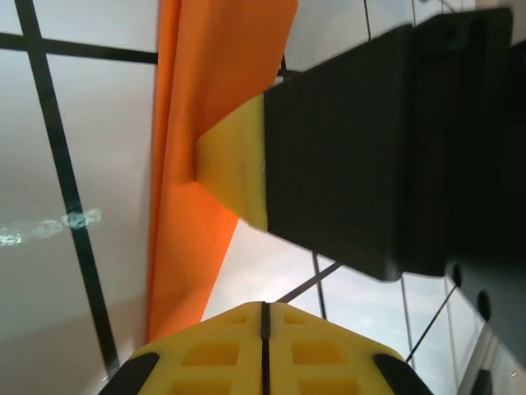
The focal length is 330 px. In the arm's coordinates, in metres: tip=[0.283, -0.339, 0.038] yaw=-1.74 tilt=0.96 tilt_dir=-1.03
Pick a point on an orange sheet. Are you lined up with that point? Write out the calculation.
Orange sheet: at (222, 47)
Spot straight below the gripper: (205, 303)
Offset right in the image ≈ 0.003 m
Offset up in the image ≈ 0.094 m
Image right, in the arm's axes = (cos(yaw), sin(yaw)) = (cos(-1.74), sin(-1.74)) = (-0.168, -0.986)
Image up, in the arm's axes = (-sin(yaw), cos(yaw)) = (0.986, -0.168)
Move = offset right * image right + offset up * image up = 0.003 * (-0.168, -0.986) + 0.094 * (0.986, -0.168) = (0.092, -0.019) m
Target = tip + move = (0.283, -0.339) + (0.092, -0.019) = (0.375, -0.358) m
Length of the move = sqrt(0.092^2 + (-0.019)^2) = 0.094 m
Lined up (within 0.02 m)? 0.094 >= 0.02, so no
